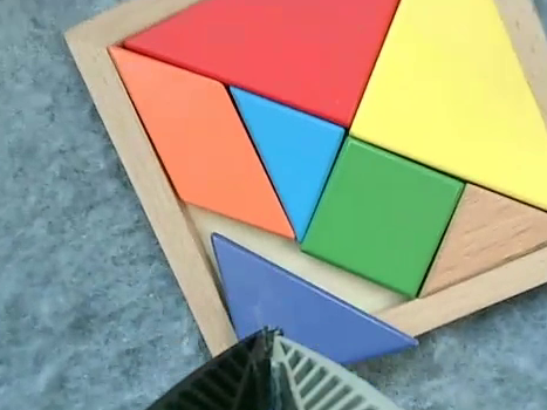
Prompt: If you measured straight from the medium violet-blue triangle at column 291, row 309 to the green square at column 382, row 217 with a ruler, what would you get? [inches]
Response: About 1.4 inches.

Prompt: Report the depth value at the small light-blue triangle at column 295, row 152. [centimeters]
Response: About 14.8 centimeters.

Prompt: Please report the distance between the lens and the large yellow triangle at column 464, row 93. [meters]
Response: About 0.144 meters.

